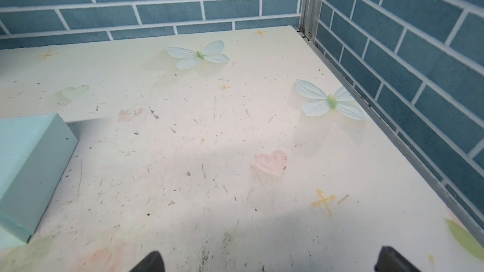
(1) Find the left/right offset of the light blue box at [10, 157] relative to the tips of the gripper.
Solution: 21.2 centimetres left.
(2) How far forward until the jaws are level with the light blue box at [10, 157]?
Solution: 9.6 centimetres.
